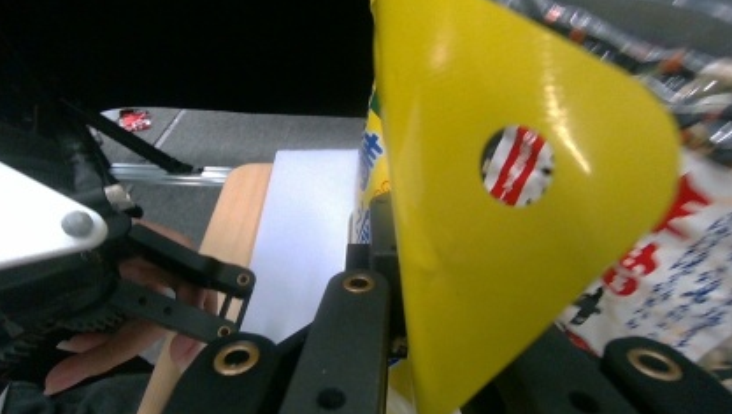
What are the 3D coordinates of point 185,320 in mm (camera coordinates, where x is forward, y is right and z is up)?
(148, -70, -44)

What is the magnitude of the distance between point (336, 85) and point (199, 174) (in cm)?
58.4

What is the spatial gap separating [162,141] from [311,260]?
4.691ft

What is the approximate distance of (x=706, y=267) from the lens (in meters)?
0.121

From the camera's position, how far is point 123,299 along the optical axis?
14.4 cm

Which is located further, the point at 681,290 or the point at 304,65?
the point at 304,65

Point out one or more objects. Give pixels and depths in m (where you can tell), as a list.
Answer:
- yellow pouch (509, 197)
- snack bag (678, 251): 0.125 m

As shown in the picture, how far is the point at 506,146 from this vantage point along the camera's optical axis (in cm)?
15.9

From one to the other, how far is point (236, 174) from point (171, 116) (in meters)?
1.416

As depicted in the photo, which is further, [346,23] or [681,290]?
[346,23]

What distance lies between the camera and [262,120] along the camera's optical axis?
1582 mm

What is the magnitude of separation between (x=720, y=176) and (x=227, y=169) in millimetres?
1394

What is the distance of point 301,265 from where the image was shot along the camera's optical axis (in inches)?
11.90

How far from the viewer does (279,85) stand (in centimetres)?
138.1

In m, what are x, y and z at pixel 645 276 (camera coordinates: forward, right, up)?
(0.134, 0.098, -0.024)

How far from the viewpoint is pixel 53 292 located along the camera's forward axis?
13.4 cm

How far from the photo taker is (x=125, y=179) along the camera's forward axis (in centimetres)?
133.2

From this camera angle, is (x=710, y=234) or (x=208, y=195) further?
(x=208, y=195)
